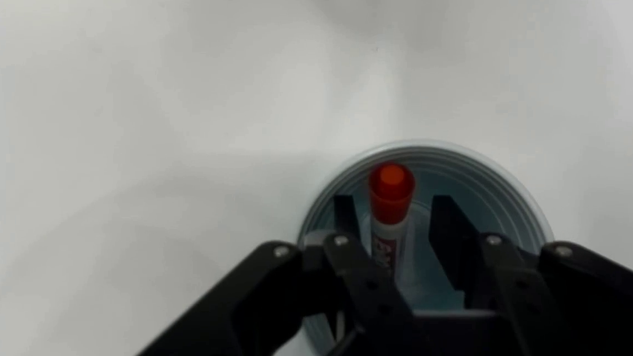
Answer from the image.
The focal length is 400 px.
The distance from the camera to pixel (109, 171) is 27.7 centimetres.
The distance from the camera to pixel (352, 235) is 13.1 centimetres.
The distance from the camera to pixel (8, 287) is 28.1 centimetres.
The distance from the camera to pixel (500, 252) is 11.9 centimetres.
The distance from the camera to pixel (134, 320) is 27.6 centimetres.
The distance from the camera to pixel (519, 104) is 26.3 centimetres.
